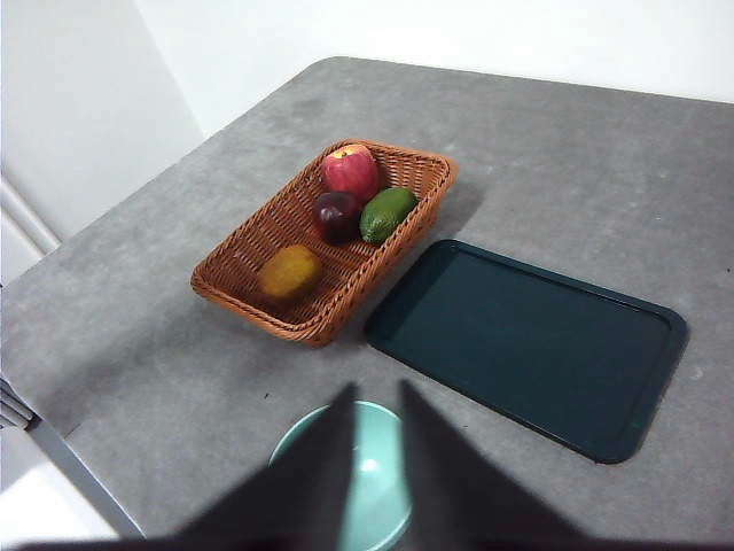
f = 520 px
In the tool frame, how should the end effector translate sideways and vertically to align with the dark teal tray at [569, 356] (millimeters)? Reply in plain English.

To line the gripper up with the dark teal tray at [569, 356] in its own frame, it should move 172 millimetres right and 164 millimetres down.

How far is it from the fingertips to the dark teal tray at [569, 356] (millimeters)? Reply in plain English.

The fingertips are 384 millimetres from the dark teal tray.

